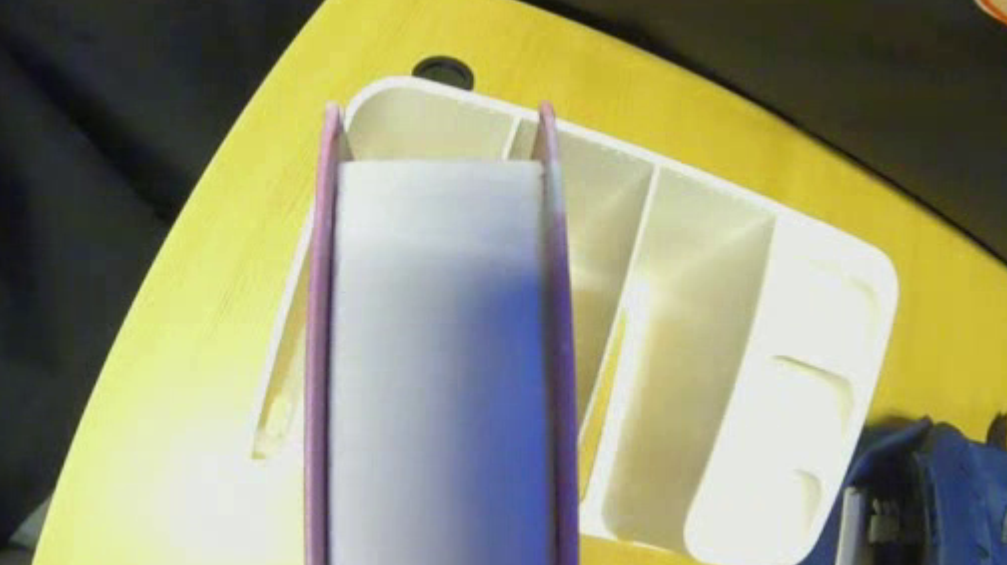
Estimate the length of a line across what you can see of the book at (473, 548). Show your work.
Actual size ≈ 4.1 cm
Edge pixels: (306, 548), (578, 548)
Size in pixels = 578 − 306 = 272 px
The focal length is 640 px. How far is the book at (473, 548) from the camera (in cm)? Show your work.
Depth = focal length × actual size ÷ size in pixels = 640 × 4.1 ÷ 272 = 9.6 cm
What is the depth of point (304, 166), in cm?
48.1
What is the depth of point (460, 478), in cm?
9.5
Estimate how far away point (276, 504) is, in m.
0.449
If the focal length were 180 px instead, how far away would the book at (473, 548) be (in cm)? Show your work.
Depth = focal length × actual size ÷ size in pixels = 180 × 4.1 ÷ 272 = 2.7 cm
